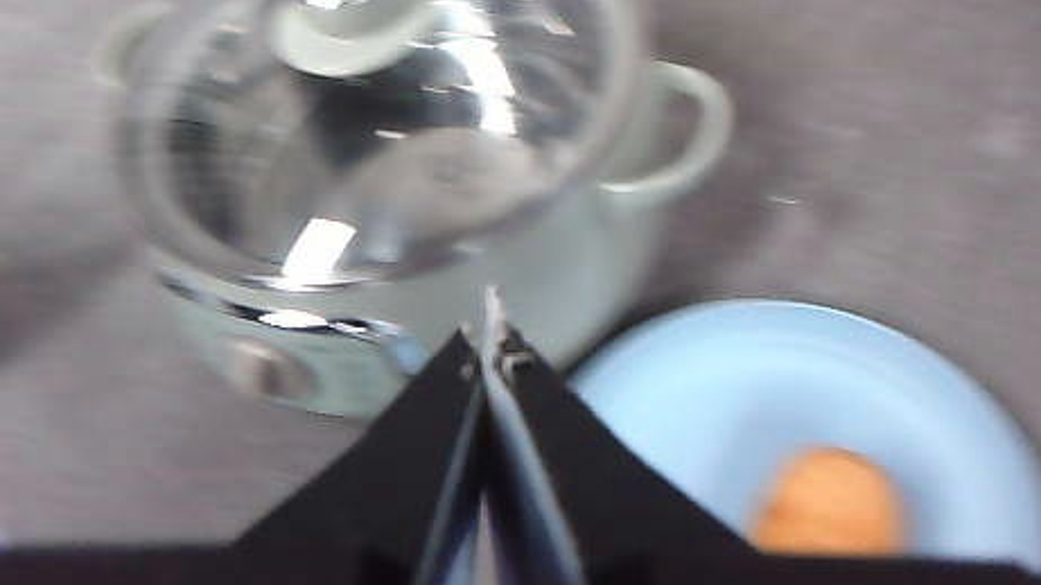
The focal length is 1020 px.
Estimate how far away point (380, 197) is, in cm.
54.9
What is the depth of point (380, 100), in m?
0.549
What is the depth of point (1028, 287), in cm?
46.4
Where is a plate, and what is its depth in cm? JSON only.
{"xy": [719, 396], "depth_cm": 45.5}
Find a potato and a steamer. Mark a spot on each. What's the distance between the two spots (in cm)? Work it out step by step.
Potato: pixel (829, 500), depth ≈ 37.0 cm
Steamer: pixel (405, 161), depth ≈ 55.8 cm
Offset in the image plane ≈ 20.8 cm
Depth offset = 55.8 − 37.0 = 18.8 cm
Straight-line distance = √(offset in the image plane² + depth offset²) = √(20.8² + 18.8²) = 28.0 cm
